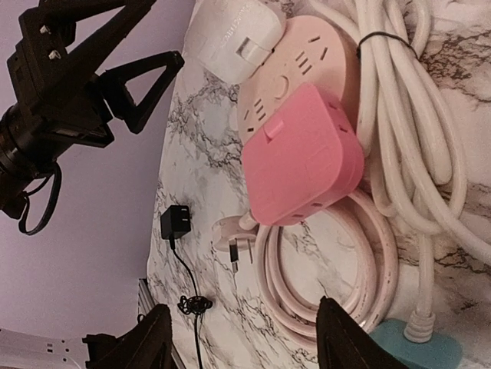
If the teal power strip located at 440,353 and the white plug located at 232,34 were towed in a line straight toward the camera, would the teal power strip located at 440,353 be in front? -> yes
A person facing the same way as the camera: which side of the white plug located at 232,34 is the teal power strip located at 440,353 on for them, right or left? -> right
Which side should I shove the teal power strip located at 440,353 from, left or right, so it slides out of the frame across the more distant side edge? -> right
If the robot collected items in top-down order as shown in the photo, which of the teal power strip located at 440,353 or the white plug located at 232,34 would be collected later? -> the teal power strip
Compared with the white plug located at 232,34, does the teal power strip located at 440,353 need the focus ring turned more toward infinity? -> no
